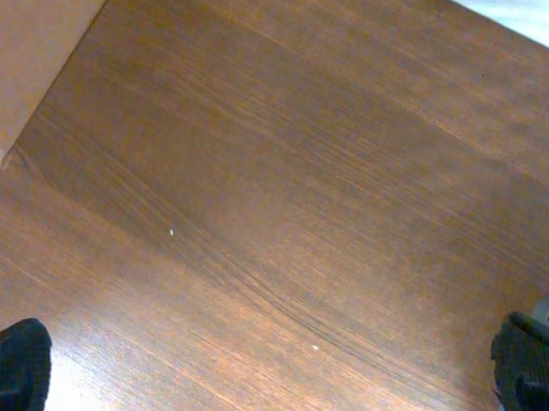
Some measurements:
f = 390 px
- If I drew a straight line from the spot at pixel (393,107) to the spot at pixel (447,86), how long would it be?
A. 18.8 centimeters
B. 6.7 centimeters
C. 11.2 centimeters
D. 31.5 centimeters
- B
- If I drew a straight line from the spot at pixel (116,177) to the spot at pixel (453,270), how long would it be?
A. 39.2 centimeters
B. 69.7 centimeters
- A
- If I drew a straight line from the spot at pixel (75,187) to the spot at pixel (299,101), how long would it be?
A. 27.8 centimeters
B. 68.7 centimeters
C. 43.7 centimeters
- A
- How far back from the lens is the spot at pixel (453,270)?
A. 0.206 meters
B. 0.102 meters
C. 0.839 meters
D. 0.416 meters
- D
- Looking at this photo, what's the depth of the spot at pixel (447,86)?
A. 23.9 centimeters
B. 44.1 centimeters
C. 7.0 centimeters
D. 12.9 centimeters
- B
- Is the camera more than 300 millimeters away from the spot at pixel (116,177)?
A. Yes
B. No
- A
